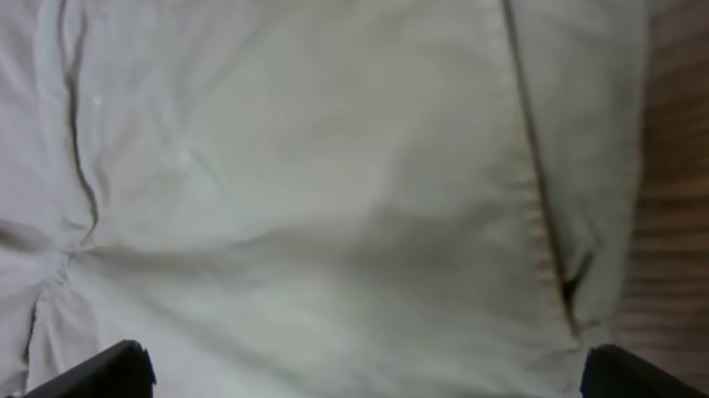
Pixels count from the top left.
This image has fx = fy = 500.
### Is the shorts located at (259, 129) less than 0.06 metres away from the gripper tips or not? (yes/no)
No.

